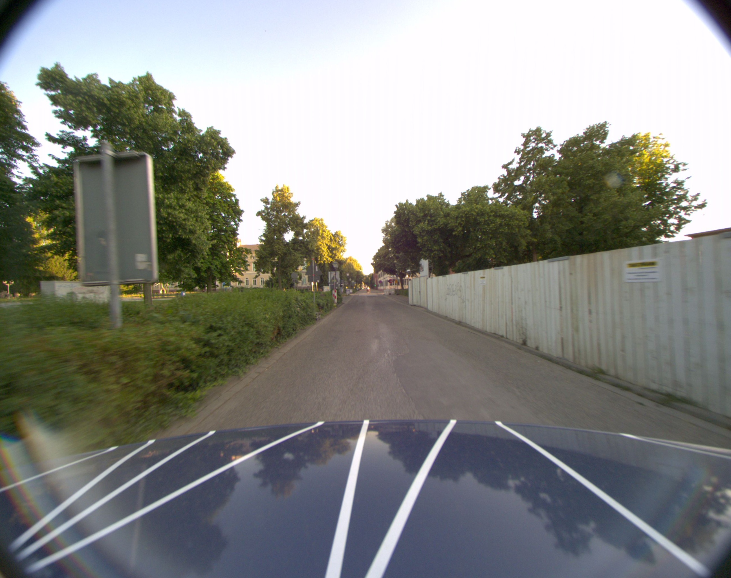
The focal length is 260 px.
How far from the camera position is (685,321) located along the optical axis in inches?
121

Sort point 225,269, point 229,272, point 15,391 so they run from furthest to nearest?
point 229,272 > point 225,269 > point 15,391

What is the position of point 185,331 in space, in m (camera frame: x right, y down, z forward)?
(-2.76, 0.61, 3.91)

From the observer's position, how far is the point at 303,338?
874cm

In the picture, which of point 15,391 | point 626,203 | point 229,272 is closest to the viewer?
point 15,391

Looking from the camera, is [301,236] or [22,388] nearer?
[22,388]

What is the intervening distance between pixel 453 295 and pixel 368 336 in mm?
4642

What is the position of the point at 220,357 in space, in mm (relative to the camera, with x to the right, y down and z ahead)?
(-2222, 998, 3896)

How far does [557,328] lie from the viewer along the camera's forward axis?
5.09 metres

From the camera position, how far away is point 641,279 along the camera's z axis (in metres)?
3.57

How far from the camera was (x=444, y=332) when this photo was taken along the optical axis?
31.5 ft

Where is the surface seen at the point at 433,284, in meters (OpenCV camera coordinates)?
(3.79, -0.44, 14.52)

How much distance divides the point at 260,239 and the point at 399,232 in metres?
19.3

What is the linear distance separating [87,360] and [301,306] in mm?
6468

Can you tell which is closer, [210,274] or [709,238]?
[210,274]

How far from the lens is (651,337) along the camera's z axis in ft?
11.4

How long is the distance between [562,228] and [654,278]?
73.1 feet

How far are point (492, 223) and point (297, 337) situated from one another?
15773 millimetres

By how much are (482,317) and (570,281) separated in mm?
3937

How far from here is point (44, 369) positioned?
209 centimetres

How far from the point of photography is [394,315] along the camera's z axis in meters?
15.4

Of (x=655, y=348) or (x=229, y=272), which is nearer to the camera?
(x=655, y=348)

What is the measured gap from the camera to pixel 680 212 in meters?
18.8
